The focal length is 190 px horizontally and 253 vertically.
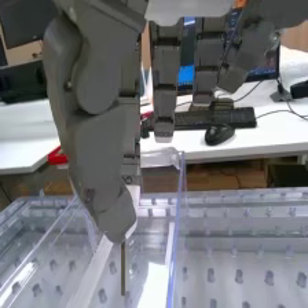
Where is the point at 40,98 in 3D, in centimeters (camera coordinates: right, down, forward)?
(-56.9, -20.4, 92.1)

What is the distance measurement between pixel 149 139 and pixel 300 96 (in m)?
0.64

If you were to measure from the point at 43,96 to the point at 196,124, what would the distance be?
75.0cm

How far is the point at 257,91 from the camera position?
3.309 ft

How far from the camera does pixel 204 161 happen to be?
0.56 meters

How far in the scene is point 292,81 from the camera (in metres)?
0.83

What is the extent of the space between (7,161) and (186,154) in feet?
2.28

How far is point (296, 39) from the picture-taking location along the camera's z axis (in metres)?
1.97

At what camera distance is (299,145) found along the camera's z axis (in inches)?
19.51

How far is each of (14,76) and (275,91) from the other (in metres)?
1.29

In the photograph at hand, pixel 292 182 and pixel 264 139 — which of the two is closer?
pixel 264 139

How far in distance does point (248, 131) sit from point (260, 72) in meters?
0.29

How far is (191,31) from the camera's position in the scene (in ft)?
2.73

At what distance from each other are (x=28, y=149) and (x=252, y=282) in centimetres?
91.3

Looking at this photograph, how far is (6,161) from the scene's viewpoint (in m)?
0.73

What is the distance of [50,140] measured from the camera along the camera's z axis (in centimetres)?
86.7

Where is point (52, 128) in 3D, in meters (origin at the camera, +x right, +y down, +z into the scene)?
(-0.506, -0.091, 0.919)

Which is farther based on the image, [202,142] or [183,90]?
[183,90]

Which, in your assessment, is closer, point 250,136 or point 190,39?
point 250,136

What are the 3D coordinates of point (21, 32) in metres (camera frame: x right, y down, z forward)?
(-0.750, -0.508, 1.041)

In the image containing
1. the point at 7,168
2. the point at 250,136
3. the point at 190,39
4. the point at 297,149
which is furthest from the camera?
the point at 190,39

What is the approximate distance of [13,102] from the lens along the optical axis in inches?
38.54

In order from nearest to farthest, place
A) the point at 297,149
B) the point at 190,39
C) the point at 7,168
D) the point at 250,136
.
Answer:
the point at 297,149 → the point at 250,136 → the point at 7,168 → the point at 190,39
